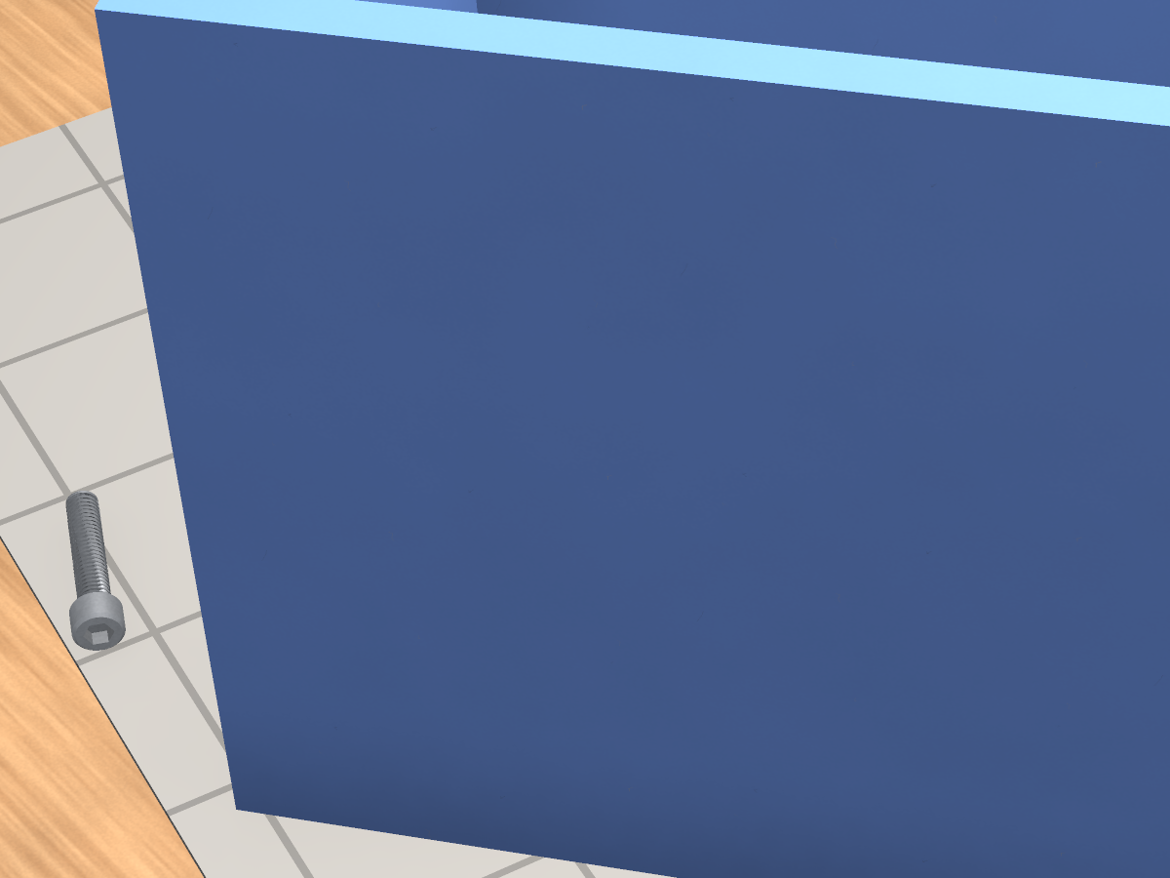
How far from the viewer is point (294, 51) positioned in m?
0.680

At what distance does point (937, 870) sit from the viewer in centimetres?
79.2

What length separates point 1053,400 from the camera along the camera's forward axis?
2.276 feet

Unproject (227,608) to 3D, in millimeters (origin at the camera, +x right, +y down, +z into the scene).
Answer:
(-75, 35, 790)

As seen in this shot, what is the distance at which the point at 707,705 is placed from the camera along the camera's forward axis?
0.774m

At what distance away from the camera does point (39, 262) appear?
975 millimetres

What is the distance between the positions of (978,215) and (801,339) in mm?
47

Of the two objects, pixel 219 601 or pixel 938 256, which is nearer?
pixel 938 256

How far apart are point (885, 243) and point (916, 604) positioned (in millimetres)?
92

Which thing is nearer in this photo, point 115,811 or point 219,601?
point 219,601

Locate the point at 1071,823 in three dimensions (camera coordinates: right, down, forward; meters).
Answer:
(0.099, 0.079, 0.772)

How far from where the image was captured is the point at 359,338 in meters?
0.726

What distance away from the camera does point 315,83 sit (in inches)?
26.94

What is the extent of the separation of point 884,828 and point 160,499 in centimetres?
21.5

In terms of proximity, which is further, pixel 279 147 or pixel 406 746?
pixel 406 746

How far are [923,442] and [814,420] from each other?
0.069ft

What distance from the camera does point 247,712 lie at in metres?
0.812
